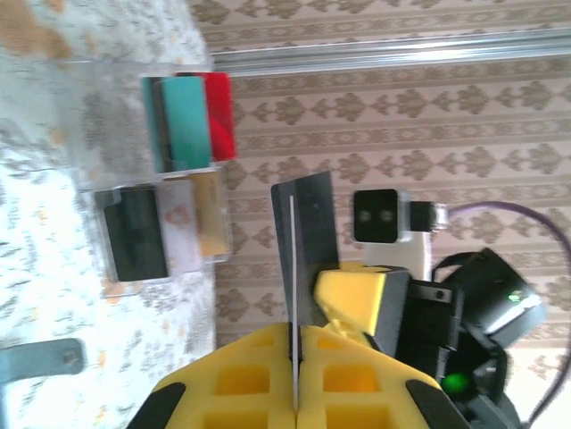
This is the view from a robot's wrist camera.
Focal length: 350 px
The object referred to as the illustrated white card @ (x=175, y=201) is roughly three inches long.
Measured from the camera, the illustrated white card @ (x=175, y=201) is thirteen inches away.
